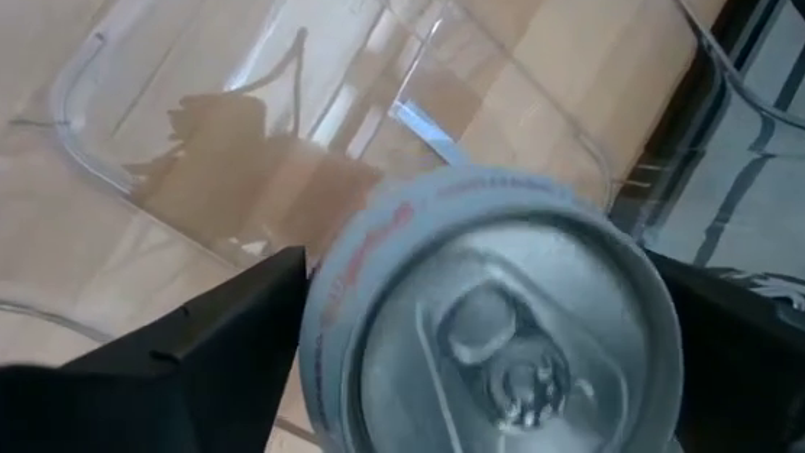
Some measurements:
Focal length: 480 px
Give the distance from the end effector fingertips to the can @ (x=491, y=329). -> About 1.3 inches
